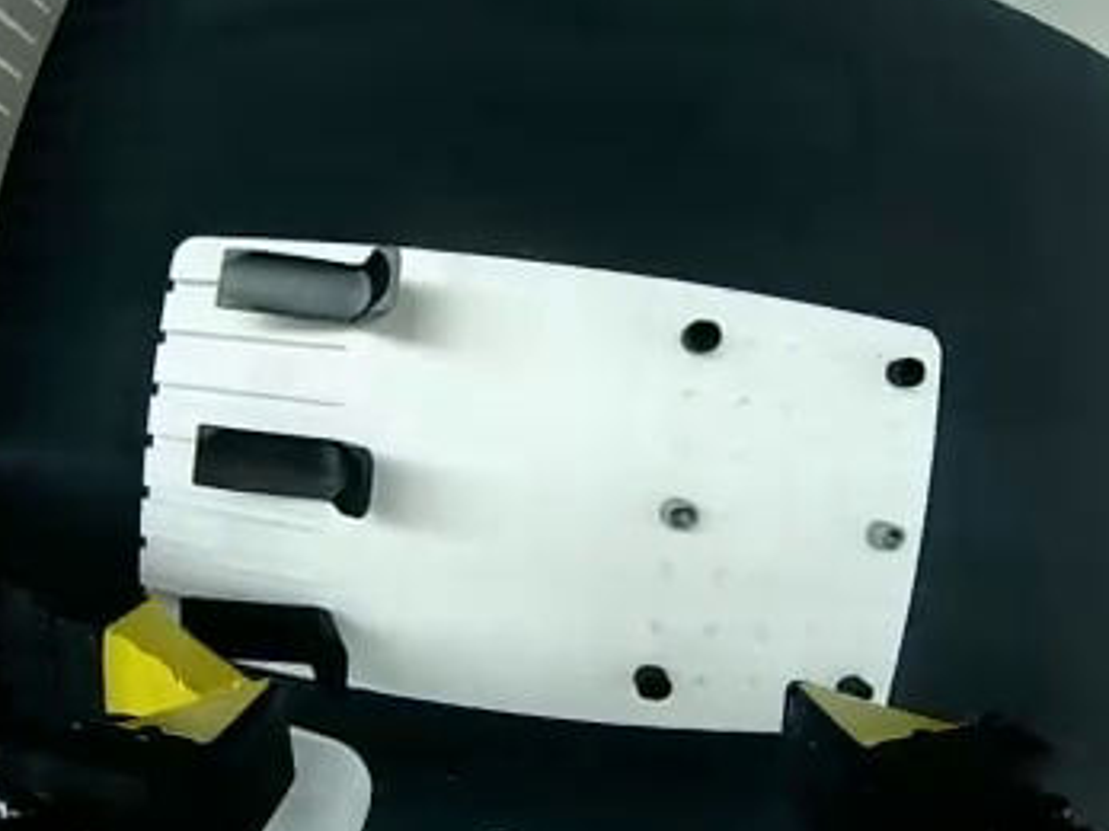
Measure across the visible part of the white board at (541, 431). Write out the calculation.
True size ≈ 15.9 cm
Edges: (507, 711), (561, 267)
Apparent size = √((561 - 507)² + (711 - 267)²) = 447 px
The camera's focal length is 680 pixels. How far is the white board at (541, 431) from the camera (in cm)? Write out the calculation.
Depth = focal length · true size / apparent size = 680 · 15.9 / 447 = 24.2 cm
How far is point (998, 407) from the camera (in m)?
0.234
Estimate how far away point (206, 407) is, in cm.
23.0
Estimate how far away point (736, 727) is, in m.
0.228
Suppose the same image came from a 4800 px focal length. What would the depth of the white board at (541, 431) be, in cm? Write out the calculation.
Depth = focal length · true size / apparent size = 4800 · 15.9 / 447 = 170.7 cm
